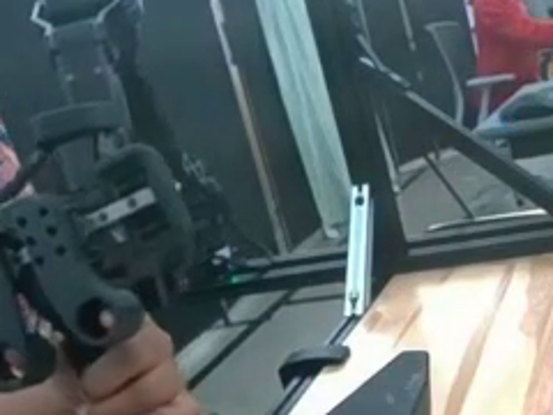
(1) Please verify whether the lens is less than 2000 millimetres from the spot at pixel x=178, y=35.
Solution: no
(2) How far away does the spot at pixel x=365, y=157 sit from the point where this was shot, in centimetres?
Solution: 80.8 centimetres
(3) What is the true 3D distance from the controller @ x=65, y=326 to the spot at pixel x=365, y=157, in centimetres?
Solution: 46.9 centimetres
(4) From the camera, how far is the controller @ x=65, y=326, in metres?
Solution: 0.400 metres
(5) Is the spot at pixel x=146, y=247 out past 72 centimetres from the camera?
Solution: no
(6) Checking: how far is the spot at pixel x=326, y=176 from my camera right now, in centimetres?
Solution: 385.9 centimetres
